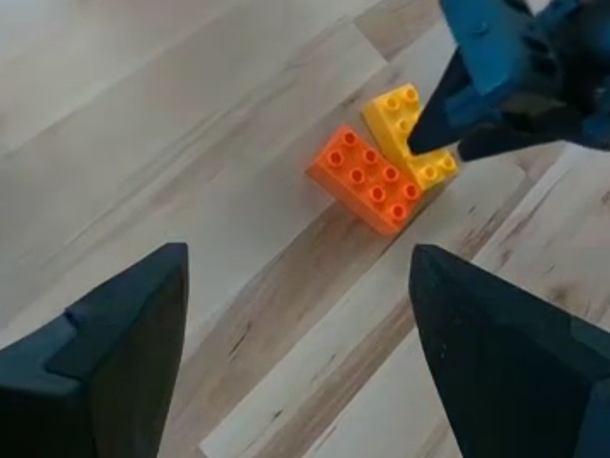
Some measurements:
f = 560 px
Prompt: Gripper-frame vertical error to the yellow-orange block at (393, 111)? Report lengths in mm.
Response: 24 down

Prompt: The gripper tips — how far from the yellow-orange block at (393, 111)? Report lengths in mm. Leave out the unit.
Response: 250

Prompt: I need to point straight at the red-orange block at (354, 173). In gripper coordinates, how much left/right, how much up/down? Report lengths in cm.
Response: 4.5 right, then 5.4 down

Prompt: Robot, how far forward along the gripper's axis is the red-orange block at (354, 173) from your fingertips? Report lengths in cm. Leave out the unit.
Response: 20.8

